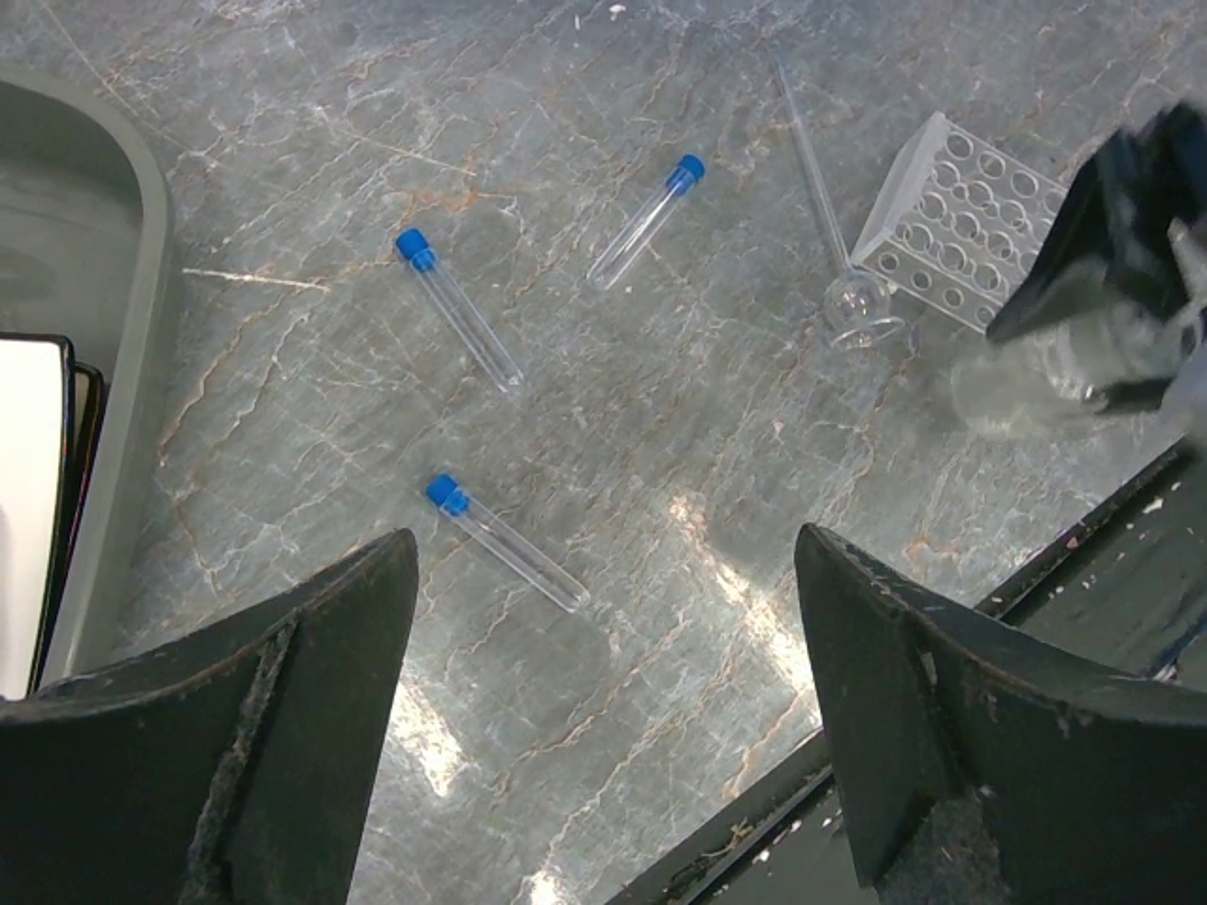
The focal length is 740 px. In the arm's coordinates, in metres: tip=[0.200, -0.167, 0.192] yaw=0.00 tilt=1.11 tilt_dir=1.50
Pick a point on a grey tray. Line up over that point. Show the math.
Grey tray: pixel (89, 274)
Where the gripper would land: (558, 589)
Offset right in the image ≈ -0.205 m
Offset up in the image ≈ 0.135 m
Image right, in the arm's axes = (cos(yaw), sin(yaw)) = (cos(0.00), sin(0.00)) = (1.000, 0.000)
Image up, in the arm's axes = (-sin(yaw), cos(yaw)) = (0.000, 1.000)
Move = offset right × image right + offset up × image up = -0.205 × (1.000, 0.000) + 0.135 × (0.000, 1.000) = (-0.205, 0.135) m
New position = tip + move = (0.200, -0.167) + (-0.205, 0.135) = (-0.005, -0.032) m
Length of the move = √((-0.205)² + 0.135²) = 0.245 m
Lined up before moving (within 0.02 m)? 0.245 ≥ 0.02, so no
